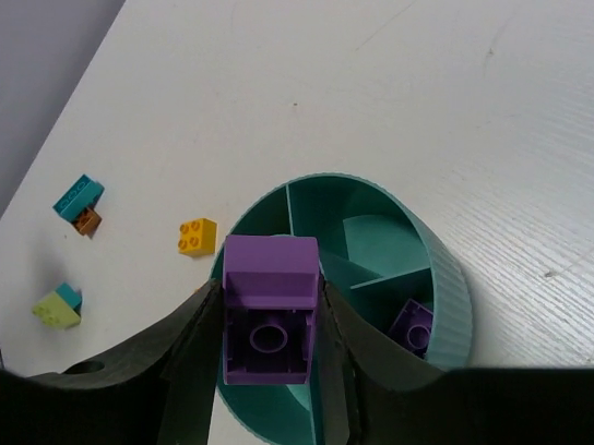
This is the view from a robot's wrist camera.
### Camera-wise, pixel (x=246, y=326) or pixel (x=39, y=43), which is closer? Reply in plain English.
It looks like pixel (x=246, y=326) is nearer.

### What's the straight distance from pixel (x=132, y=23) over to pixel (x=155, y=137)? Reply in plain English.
Around 10.7 in.

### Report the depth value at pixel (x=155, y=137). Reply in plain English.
Maybe 21.5 in.

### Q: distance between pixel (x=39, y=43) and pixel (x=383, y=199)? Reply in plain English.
The distance is about 29.4 in.

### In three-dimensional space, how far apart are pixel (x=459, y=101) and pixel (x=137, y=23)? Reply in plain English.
approx 22.5 in

